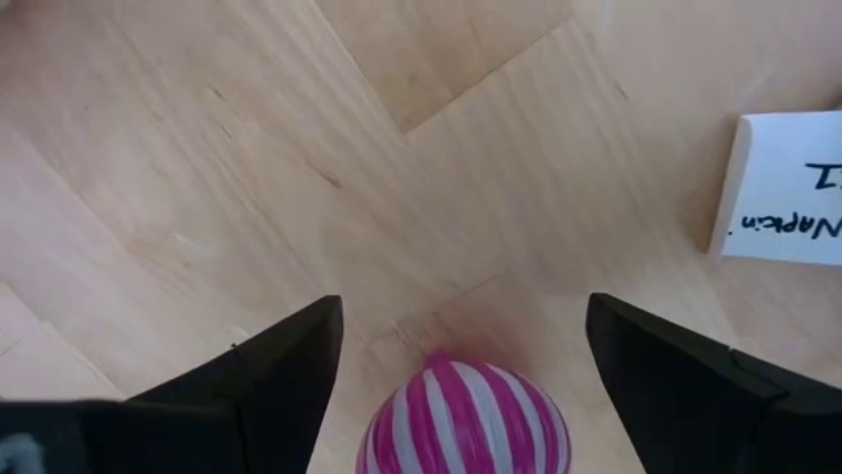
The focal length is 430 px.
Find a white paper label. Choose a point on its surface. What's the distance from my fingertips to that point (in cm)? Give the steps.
Where the fingertips would meet: at (464, 311), depth ≈ 10.9 cm
White paper label: at (788, 184), depth ≈ 10.0 cm
Forward = object depth - fingertip depth = 10.0 - 10.9 = -0.9 cm
Right of the fingertips ≈ 7.6 cm
Down from the fingertips ≈ -3.1 cm
Straight-line distance = sqrt(forward^2 + right^2 + down^2) = sqrt((-0.9)^2 + 7.6^2 + (-3.1)^2) = 8.3 cm
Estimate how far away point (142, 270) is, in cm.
13.7
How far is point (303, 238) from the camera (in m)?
0.127
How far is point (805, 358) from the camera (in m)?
0.121
